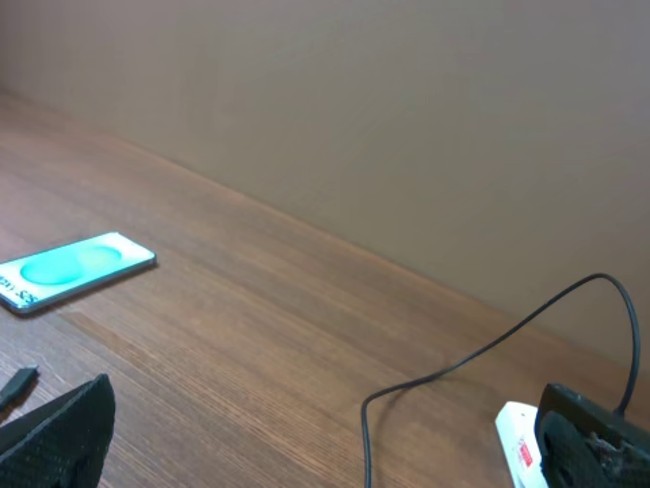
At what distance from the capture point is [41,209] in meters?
0.49

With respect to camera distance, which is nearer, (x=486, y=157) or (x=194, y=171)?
(x=486, y=157)

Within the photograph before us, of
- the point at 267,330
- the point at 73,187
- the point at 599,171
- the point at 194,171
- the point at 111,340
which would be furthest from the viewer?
the point at 194,171

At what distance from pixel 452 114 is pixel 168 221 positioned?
388 millimetres

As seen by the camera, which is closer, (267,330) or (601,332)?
(267,330)

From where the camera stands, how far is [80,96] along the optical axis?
2.611 ft

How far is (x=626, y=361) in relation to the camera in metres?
0.56

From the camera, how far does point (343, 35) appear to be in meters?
0.58

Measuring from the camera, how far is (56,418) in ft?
0.24

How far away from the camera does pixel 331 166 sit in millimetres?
646

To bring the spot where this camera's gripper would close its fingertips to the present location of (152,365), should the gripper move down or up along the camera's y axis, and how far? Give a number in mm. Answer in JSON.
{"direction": "down", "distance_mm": 59}

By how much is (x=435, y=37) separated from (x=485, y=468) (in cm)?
47.8

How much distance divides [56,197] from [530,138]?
22.94 inches

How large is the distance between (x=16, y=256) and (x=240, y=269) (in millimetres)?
215

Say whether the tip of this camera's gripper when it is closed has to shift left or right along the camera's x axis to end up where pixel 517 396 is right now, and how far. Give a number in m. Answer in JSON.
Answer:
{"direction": "right", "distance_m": 0.193}

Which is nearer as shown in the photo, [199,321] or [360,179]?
[199,321]

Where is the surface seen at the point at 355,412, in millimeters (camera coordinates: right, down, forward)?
(25, 137, 356)

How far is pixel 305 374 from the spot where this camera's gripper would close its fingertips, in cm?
29.6

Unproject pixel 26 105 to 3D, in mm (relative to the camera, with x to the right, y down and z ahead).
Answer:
(-546, -254, 796)

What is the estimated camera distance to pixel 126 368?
33.1 cm

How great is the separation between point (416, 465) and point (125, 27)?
76.0cm

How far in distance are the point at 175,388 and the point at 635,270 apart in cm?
53.8

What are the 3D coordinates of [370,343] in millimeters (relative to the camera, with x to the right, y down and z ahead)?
(46, 102, 449)

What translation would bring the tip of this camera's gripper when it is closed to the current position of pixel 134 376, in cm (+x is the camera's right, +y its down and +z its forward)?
(-14.1, 6.3, 23.0)

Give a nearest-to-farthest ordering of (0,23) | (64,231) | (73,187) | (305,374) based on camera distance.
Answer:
1. (305,374)
2. (64,231)
3. (73,187)
4. (0,23)

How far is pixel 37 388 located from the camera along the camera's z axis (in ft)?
0.96

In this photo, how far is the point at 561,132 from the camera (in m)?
0.52
